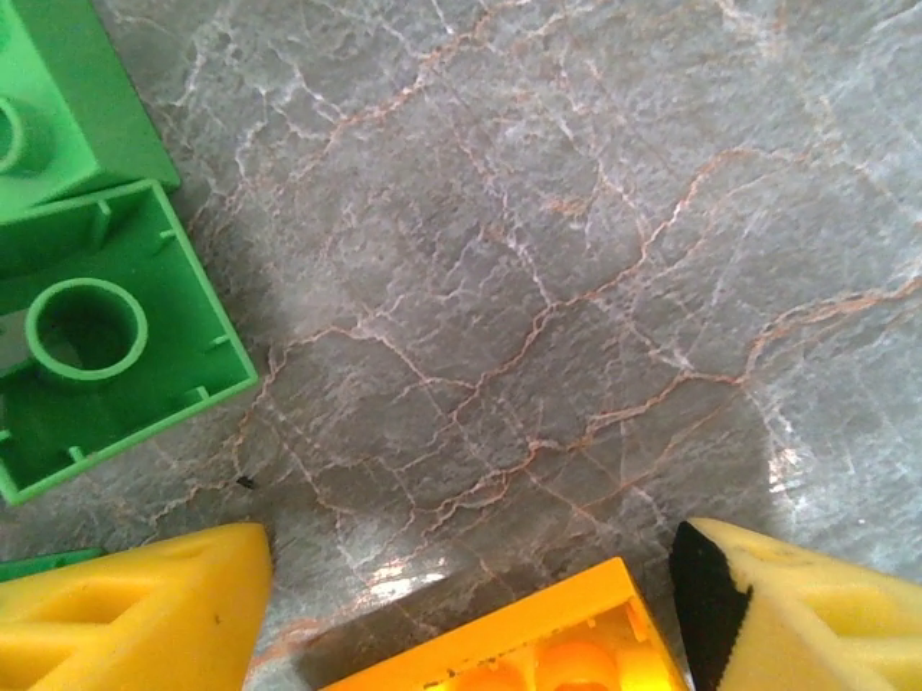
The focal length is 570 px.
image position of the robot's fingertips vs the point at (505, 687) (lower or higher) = Higher
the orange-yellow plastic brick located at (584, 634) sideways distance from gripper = Right by 0.8 in
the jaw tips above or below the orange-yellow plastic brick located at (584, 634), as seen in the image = Above
